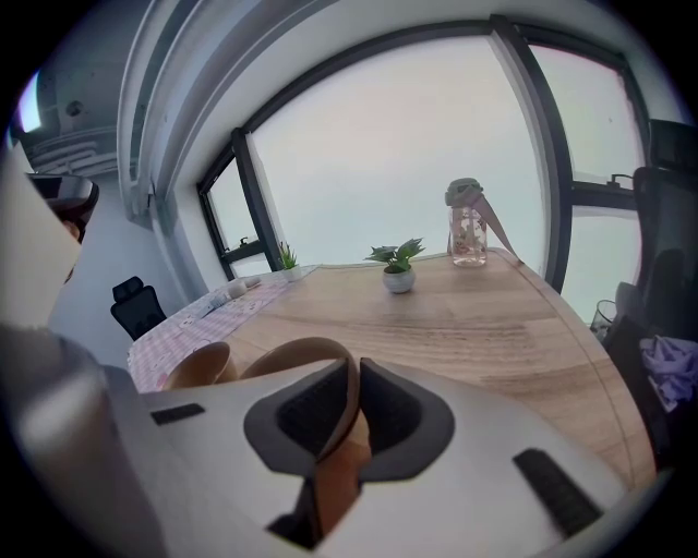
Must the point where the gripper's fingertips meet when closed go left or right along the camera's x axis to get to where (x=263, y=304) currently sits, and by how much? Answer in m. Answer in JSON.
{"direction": "left", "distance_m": 0.239}

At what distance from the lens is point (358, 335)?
8.93 inches

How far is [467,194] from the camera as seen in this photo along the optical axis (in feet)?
0.833

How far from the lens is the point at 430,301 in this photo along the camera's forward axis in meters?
0.252

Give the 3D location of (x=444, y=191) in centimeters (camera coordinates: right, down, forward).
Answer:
(41.1, -38.3, 62.1)

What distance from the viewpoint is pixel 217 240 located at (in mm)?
1492

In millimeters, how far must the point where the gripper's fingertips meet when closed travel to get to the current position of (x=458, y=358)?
129

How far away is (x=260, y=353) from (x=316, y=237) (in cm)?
88.0

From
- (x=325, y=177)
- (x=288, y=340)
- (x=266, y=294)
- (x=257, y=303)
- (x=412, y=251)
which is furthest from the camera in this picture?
(x=325, y=177)

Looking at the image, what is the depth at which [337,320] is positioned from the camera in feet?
0.890

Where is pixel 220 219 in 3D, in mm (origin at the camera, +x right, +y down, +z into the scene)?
(-1367, -612, 1408)

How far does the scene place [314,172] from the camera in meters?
0.836

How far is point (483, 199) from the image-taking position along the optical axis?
241 mm

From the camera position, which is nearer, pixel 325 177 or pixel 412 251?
pixel 412 251

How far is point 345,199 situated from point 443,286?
2.411 feet

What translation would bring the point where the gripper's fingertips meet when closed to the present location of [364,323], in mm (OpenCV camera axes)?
(28, 17, 142)

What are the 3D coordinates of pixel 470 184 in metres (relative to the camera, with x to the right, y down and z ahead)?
(0.230, -0.180, 0.251)

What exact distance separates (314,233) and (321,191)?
0.267 metres

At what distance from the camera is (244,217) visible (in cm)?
122.4

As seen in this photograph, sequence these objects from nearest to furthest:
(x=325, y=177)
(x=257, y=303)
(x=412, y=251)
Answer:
(x=412, y=251) → (x=257, y=303) → (x=325, y=177)

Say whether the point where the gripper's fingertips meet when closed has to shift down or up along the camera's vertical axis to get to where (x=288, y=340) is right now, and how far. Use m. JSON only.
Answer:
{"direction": "down", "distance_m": 0.051}

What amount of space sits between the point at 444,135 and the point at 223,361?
0.990 m

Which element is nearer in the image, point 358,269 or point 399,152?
point 358,269

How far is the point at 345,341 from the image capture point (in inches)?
8.66

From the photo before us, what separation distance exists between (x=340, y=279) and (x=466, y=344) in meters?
0.343

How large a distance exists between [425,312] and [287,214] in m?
1.102

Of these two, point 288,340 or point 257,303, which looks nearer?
point 288,340
